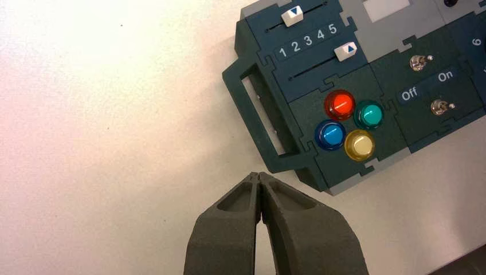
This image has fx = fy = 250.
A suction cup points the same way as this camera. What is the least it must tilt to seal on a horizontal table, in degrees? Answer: 4 deg
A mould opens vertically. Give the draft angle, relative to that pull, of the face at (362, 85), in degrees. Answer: 90 deg
